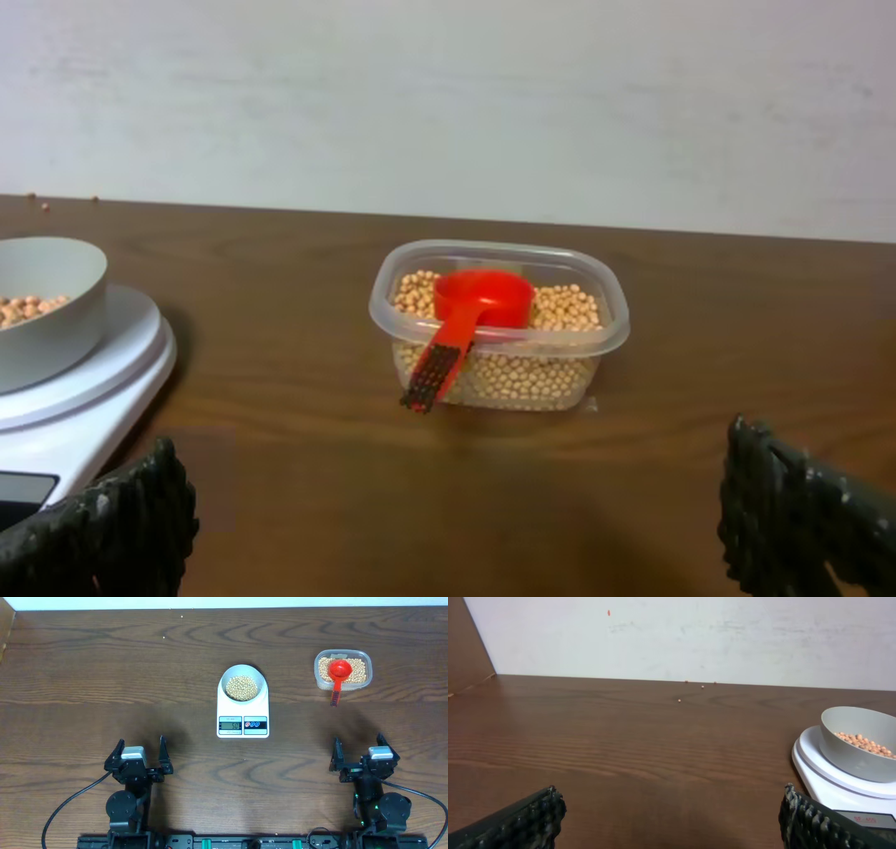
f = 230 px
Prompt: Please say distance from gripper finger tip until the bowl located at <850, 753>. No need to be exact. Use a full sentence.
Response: The straight-line distance between the gripper tips and the bowl located at <850, 753> is 26cm.

